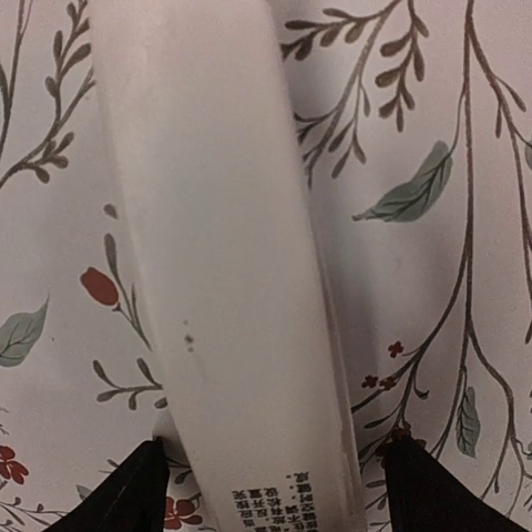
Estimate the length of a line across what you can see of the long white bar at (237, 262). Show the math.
Physical size ≈ 2.7 cm
Opposite edges: (138, 284), (315, 246)
Size in the image = √((315 - 138)² + (284 - 246)²) = 181 px
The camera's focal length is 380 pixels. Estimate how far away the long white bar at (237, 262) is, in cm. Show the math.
Depth = focal length · physical size / size in the image = 380 · 2.7 / 181 = 5.7 cm
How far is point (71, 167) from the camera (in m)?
0.08
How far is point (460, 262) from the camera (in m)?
0.08
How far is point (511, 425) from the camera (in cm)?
9.5
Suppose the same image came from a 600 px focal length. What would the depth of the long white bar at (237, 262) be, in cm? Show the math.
Depth = focal length · physical size / size in the image = 600 · 2.7 / 181 = 9.0 cm
